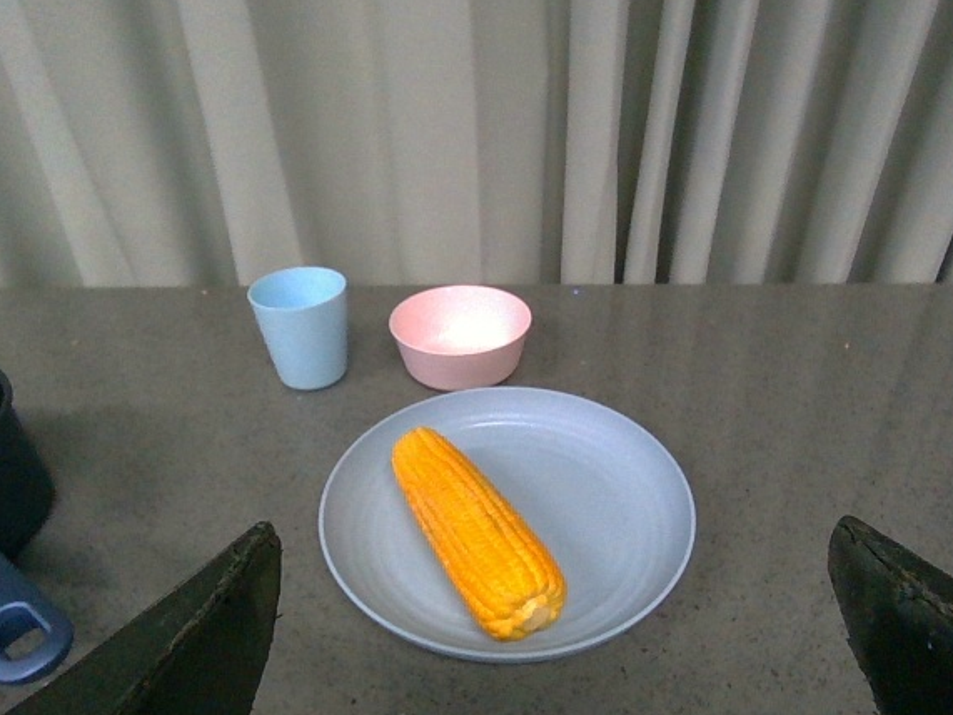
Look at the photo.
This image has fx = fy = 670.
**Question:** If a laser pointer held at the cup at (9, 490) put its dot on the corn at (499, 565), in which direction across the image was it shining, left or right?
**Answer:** Right.

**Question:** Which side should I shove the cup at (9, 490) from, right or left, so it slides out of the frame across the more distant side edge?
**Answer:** Left.

